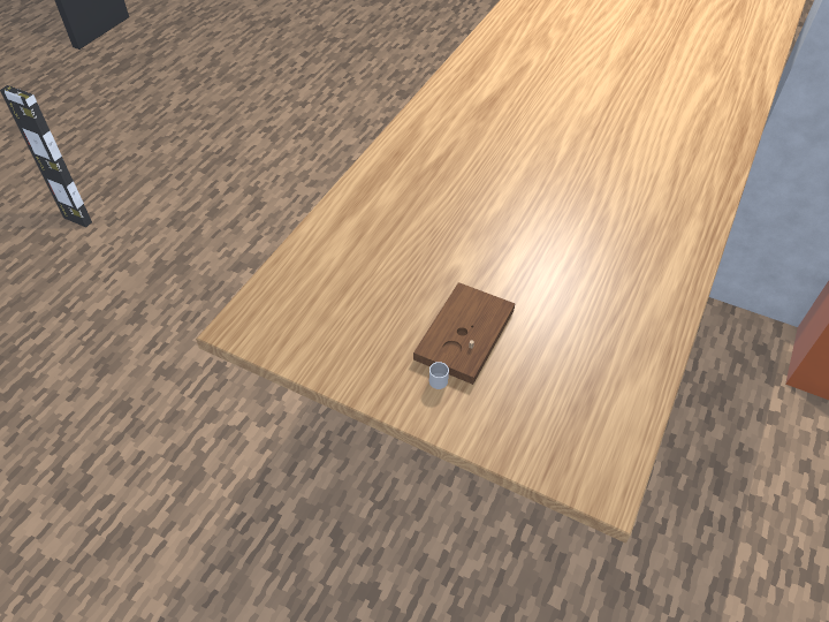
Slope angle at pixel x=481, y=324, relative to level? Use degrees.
around 0 degrees
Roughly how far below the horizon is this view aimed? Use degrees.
around 50 degrees
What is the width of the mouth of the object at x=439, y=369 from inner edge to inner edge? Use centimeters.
around 2.7 cm
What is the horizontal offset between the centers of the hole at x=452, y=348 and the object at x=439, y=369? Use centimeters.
around 5.6 cm
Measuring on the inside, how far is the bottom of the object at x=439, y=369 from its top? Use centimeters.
around 2.8 cm
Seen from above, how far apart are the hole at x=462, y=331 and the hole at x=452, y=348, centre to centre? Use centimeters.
around 3.8 cm
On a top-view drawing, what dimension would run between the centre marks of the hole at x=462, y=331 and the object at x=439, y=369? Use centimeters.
around 9.4 cm
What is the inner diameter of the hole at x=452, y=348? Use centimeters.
around 3.1 cm
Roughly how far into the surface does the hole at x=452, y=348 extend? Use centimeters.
around 0.5 cm
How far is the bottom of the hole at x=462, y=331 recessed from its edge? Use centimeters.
around 0.9 cm
